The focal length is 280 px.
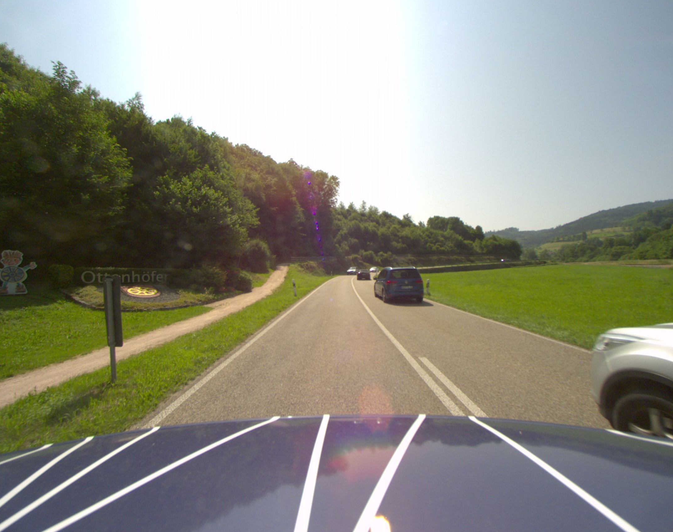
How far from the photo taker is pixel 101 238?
54.9 feet

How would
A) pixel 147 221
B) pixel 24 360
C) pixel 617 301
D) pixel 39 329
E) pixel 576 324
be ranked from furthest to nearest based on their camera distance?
pixel 147 221 → pixel 617 301 → pixel 576 324 → pixel 39 329 → pixel 24 360

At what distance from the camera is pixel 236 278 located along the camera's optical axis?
64.9 ft

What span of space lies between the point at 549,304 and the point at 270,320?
14.5 m

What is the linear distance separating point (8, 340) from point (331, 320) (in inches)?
343

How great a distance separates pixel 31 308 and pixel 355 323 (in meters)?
11.9

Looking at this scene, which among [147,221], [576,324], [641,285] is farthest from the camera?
[641,285]

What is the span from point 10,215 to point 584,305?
2854 cm

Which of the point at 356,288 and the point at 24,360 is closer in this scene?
the point at 24,360

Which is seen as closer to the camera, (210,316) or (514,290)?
(210,316)

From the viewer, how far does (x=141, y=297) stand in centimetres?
1294

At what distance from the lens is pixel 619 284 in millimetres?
24537

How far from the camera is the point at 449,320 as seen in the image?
898 centimetres

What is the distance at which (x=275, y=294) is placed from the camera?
1863cm

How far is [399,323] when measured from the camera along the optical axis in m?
8.59

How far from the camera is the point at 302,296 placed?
1727cm

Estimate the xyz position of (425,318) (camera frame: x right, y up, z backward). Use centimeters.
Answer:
(290, -173, -935)

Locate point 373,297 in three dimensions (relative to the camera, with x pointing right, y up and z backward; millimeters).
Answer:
(2127, -1837, -16551)

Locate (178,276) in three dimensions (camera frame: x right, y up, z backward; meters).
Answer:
(-8.90, -0.58, -15.50)

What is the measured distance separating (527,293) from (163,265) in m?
27.8

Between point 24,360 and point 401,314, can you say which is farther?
point 401,314

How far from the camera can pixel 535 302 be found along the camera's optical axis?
1634cm

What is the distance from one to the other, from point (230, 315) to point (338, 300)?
19.8 ft
